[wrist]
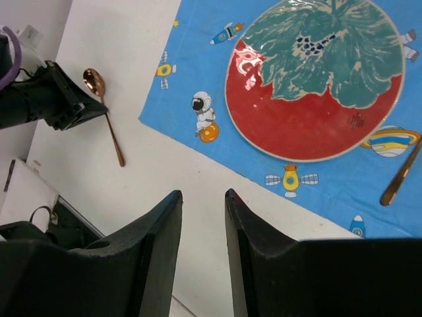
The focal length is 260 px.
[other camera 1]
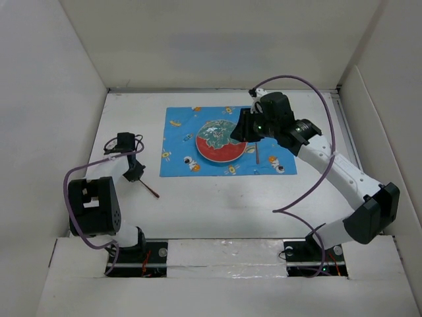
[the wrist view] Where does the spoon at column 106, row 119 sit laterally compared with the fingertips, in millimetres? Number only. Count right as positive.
-207
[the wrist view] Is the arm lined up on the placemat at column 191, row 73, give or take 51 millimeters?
No.
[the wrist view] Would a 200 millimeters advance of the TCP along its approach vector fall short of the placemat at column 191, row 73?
Yes.
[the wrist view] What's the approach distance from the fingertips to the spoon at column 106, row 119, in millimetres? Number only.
322
